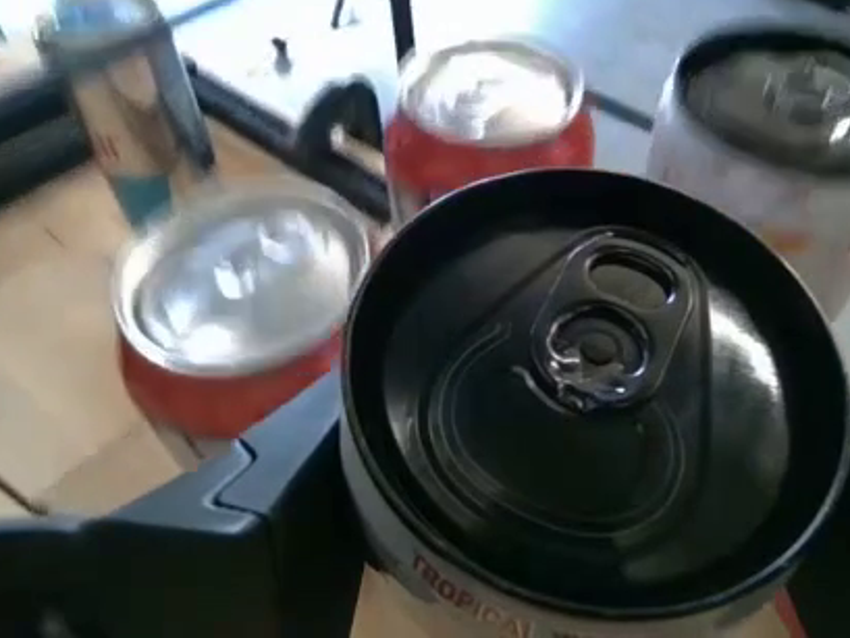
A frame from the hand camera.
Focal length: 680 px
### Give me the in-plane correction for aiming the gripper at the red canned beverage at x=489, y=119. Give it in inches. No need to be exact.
1 to the left / 1 up

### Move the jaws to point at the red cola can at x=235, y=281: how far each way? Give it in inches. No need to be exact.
3 to the left / 0 up

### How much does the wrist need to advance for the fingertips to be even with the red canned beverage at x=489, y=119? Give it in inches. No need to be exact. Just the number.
4

